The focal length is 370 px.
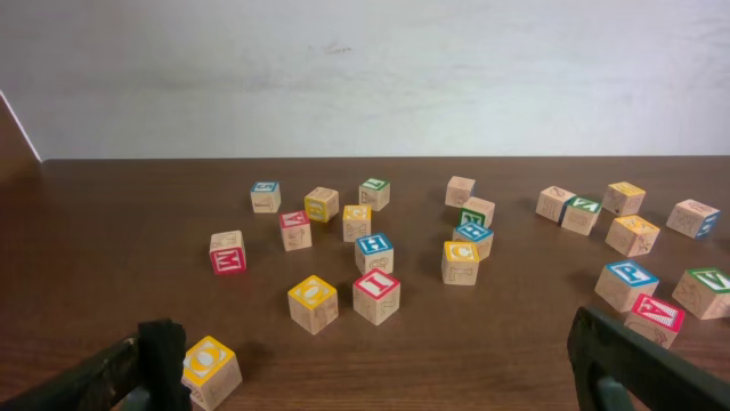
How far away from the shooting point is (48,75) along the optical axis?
0.578 metres

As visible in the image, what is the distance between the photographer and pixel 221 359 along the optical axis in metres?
0.252

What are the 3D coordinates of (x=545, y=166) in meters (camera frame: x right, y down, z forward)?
(0.292, -0.065, 0.597)

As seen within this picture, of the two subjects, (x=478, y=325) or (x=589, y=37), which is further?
(x=589, y=37)

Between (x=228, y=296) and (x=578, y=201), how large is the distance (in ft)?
1.321

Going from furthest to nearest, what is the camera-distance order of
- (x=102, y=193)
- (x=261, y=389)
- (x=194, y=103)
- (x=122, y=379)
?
(x=194, y=103) > (x=102, y=193) > (x=261, y=389) > (x=122, y=379)

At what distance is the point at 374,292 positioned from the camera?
12.12 inches

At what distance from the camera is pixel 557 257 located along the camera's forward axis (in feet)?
1.299

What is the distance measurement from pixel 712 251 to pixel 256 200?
528 millimetres

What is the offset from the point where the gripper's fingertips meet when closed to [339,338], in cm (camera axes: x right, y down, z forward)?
(-2.0, 7.5, 21.0)

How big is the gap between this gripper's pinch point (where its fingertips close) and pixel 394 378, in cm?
20.3

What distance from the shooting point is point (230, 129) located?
61.8 cm

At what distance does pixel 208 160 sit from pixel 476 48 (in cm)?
46.7

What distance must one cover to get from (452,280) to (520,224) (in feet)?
0.490

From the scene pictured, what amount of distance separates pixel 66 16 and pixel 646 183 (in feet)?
2.906

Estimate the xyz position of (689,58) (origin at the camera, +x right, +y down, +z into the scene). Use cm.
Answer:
(48.8, -22.2, 55.1)

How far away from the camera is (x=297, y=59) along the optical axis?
560 millimetres

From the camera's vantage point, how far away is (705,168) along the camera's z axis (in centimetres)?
58.5

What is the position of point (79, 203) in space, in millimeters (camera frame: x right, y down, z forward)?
(-394, -3, 505)

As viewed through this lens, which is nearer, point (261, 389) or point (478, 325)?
point (261, 389)

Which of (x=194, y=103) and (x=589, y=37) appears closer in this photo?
(x=589, y=37)

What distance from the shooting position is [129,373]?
7.1 centimetres

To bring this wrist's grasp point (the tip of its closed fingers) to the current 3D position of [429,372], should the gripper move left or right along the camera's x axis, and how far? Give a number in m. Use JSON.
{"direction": "right", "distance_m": 0.049}

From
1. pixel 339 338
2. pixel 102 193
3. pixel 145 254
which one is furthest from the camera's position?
pixel 102 193

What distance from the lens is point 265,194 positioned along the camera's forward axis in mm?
469

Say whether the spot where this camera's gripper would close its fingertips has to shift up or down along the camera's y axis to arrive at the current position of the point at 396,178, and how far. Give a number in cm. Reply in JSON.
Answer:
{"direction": "up", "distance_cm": 7.5}

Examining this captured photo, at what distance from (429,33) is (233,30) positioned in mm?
287
